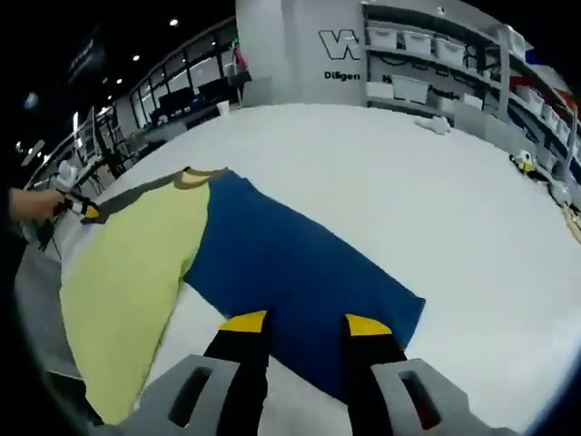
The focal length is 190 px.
(1) How far off is the blue sleeve at (x=300, y=263) from whoever took this picture?
A) 3.8 inches
B) 6.8 inches
Solution: B)
(2) Give the 3D distance separating point (x=228, y=267) and the blue sleeve at (x=300, y=263).
A) 2.7 inches
B) 1.9 inches
Solution: A)
(3) I'd like to know the distance between point (x=343, y=314) and point (x=296, y=89).
A) 107.5 inches
B) 215.9 inches
Solution: A)
(4) Distance of point (x=228, y=267) from the lens?
A) 1.6 inches
B) 6.8 inches
C) 3.3 inches
Solution: B)
(5) Tell me how far it is between point (x=389, y=100) and point (x=155, y=131).
A) 235.3 inches
B) 54.8 inches
C) 113.5 inches
Solution: C)
(6) I'd like to know which is nearer the camera: point (x=389, y=100) or point (x=159, y=276).
A) point (x=159, y=276)
B) point (x=389, y=100)
Solution: A)
(7) Can you tell how far point (x=296, y=89) is from the camera?
A) 82.2 inches
B) 39.0 inches
C) 56.6 inches
Solution: A)
(8) distance camera point (x=155, y=131)
A) 127.7 inches
B) 401.6 inches
C) 72.0 inches
D) 226.4 inches
Solution: C)
